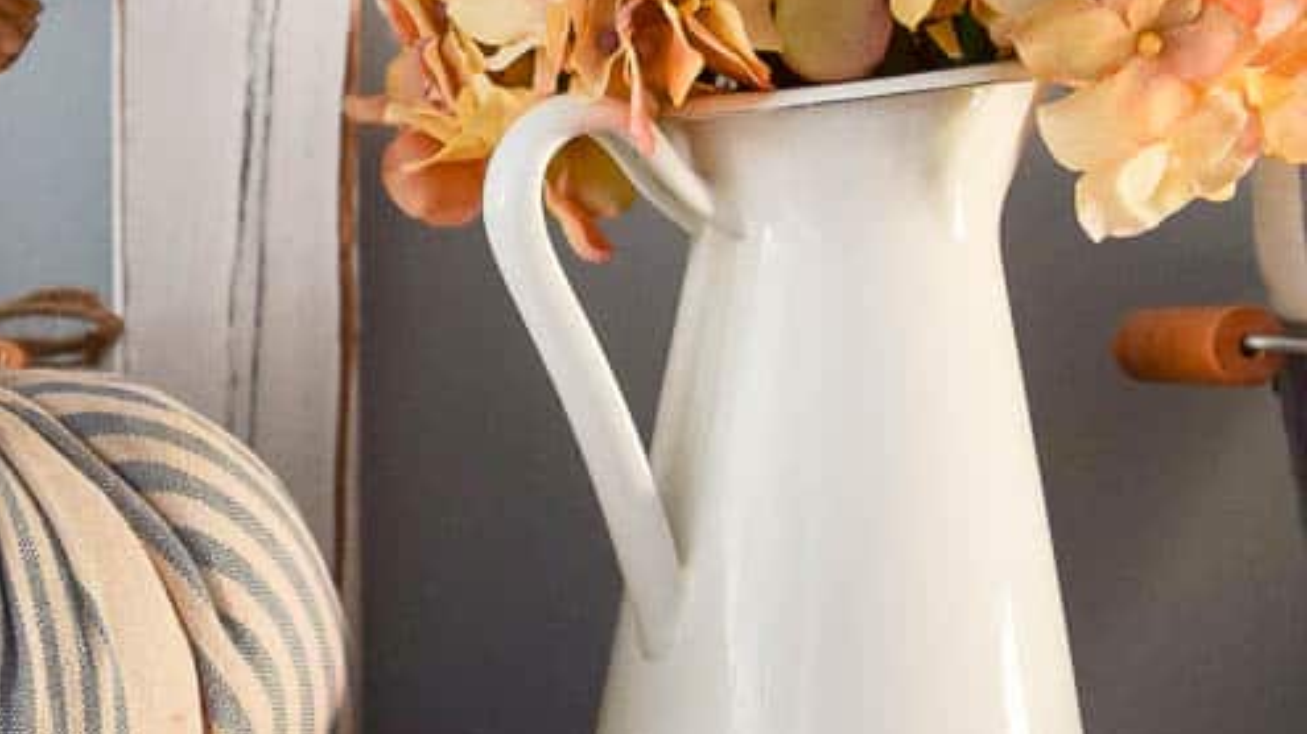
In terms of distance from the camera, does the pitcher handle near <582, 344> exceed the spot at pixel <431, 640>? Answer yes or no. No.
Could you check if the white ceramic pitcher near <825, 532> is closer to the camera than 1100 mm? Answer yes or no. Yes.
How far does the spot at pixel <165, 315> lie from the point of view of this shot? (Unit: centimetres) 105.1 cm.
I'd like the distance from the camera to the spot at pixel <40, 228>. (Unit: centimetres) 107.0 cm.
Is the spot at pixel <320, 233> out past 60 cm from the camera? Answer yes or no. Yes.
